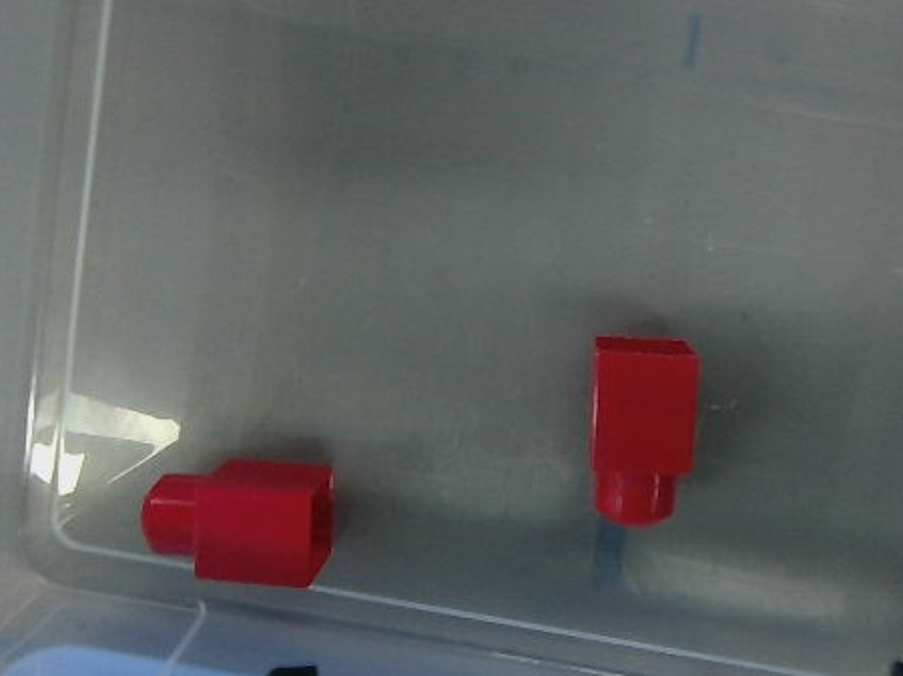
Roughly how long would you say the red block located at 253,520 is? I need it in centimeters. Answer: 5.9 centimeters
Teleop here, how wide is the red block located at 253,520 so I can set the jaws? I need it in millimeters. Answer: 38 millimeters
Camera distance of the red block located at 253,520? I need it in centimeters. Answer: 29.0 centimeters
